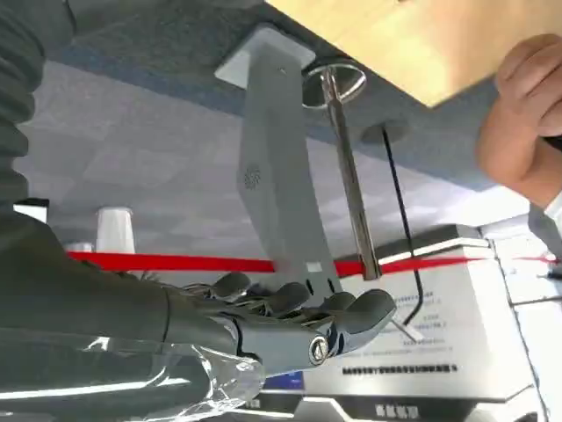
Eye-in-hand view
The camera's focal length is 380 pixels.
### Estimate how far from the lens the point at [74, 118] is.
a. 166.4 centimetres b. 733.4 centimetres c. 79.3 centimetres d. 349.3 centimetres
a

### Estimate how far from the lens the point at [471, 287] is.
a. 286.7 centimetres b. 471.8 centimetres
b

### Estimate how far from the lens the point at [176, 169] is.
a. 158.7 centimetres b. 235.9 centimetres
b

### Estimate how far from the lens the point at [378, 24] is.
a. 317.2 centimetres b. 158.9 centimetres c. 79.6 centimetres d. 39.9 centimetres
d

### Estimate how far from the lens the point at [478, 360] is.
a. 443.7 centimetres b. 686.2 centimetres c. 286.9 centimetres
a

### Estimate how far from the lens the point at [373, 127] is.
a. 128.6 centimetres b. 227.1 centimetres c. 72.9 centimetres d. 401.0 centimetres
b

